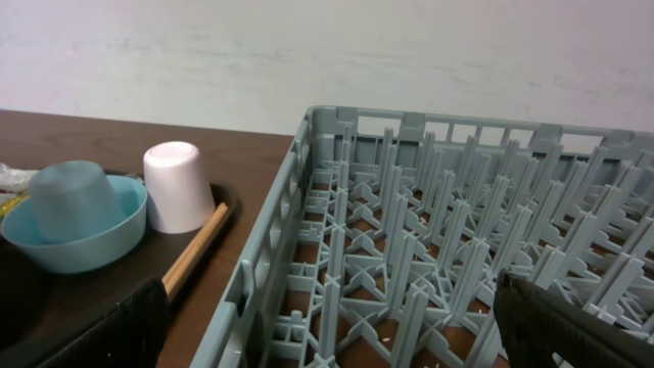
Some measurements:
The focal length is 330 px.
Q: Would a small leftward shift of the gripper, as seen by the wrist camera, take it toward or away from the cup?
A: Toward.
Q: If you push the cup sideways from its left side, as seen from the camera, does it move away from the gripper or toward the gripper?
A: Toward the gripper.
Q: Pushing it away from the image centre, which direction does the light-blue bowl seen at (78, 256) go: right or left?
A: Left.
